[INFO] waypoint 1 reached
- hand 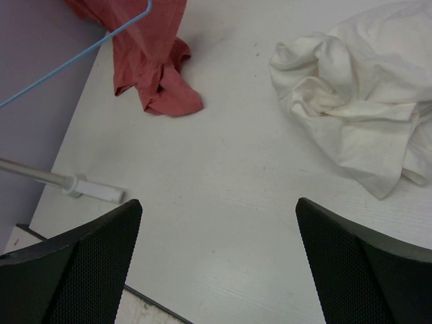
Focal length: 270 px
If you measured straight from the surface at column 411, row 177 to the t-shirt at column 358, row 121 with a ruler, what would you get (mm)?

94

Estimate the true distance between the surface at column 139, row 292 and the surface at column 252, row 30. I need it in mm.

557

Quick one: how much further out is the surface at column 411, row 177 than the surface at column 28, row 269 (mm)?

264

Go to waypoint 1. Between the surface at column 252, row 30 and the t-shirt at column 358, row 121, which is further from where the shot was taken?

surface at column 252, row 30

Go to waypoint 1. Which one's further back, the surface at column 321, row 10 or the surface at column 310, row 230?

surface at column 321, row 10

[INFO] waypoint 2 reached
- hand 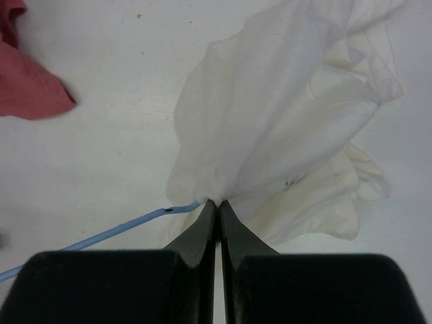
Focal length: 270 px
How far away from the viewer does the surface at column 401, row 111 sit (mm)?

301

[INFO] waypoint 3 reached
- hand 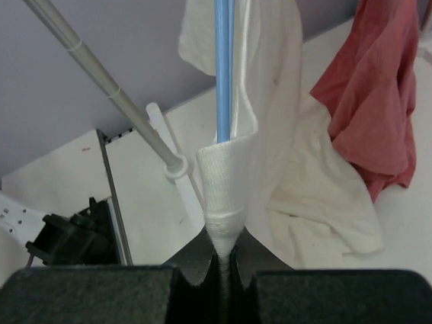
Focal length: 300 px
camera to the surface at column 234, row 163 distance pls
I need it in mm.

93

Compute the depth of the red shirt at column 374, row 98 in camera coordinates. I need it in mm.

327

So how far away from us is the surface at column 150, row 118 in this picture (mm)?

685

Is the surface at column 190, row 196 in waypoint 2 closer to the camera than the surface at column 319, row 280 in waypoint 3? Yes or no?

No

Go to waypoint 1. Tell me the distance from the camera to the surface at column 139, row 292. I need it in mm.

484

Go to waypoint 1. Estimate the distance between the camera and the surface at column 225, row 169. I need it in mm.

475

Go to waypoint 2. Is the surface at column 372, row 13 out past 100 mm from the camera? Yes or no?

Yes

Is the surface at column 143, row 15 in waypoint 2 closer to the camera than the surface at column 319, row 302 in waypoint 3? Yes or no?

No

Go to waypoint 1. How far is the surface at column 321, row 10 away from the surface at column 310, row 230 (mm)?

488

